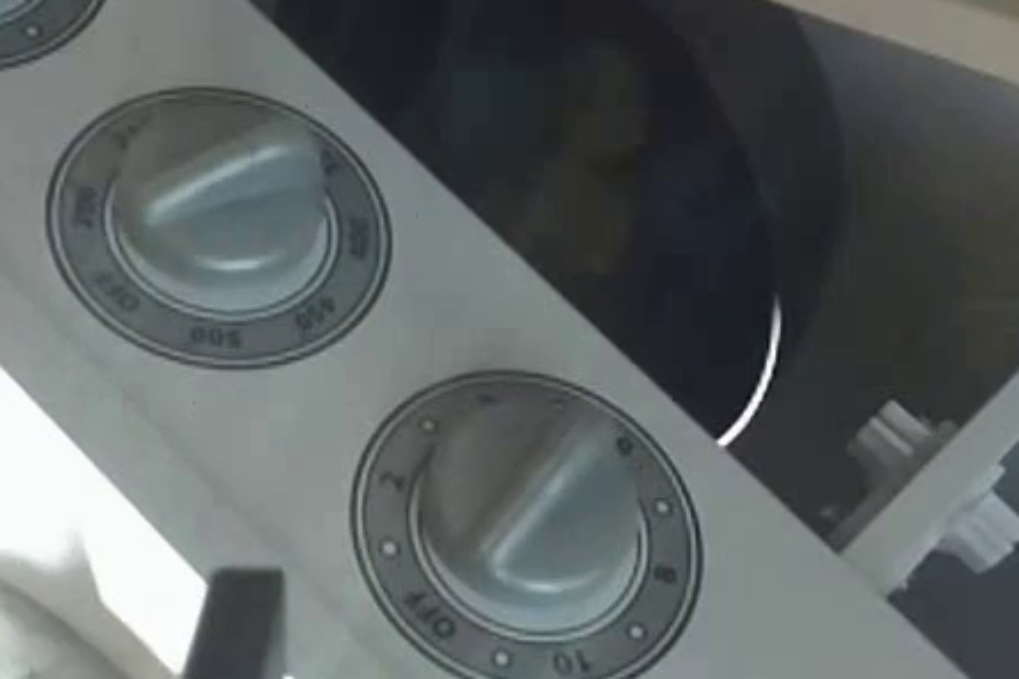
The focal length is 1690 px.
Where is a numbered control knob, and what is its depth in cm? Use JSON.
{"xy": [522, 505], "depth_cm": 26.2}
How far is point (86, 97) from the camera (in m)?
0.296
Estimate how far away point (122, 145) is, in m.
0.292
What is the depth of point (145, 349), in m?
0.272
